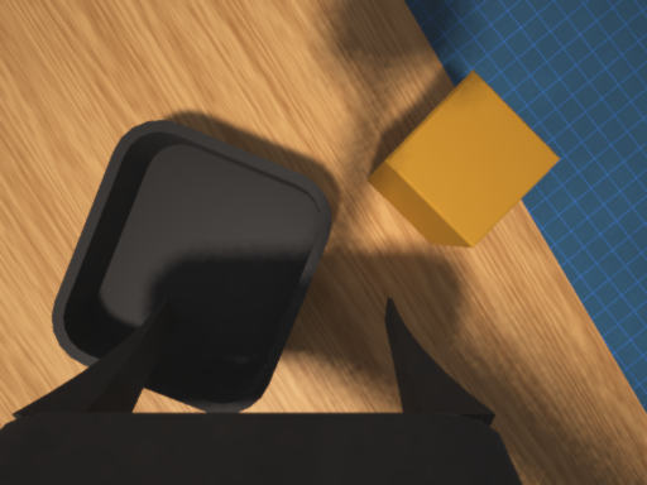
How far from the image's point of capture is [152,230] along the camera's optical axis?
0.16 meters

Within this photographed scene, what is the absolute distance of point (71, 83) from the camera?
159 millimetres

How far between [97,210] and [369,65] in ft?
0.47

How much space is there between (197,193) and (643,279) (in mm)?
235

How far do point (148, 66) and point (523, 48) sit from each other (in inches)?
7.47

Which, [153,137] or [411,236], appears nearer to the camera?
[153,137]

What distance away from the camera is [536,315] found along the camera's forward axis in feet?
0.55

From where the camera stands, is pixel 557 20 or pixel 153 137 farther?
pixel 557 20

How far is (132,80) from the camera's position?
16.0 centimetres

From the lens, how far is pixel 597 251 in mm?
168

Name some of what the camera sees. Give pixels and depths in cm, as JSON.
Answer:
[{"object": "tray", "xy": [195, 259], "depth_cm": 16.0}, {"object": "block", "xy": [463, 166], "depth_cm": 11.8}]

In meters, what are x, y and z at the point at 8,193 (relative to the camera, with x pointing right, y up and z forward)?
(-0.158, 0.024, 0.160)

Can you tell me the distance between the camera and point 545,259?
16.7 cm

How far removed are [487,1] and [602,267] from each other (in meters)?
0.15

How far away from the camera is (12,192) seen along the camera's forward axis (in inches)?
6.30

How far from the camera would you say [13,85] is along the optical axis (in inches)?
6.24

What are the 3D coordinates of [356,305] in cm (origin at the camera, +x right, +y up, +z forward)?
(1.7, -3.2, 16.5)
